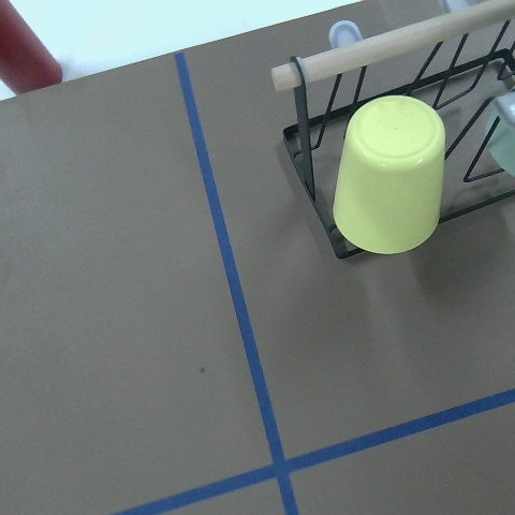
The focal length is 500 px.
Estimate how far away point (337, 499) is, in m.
0.39
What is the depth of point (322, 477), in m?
0.40
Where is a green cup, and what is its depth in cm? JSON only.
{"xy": [390, 187], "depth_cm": 29.5}
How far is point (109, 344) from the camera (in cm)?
42.8
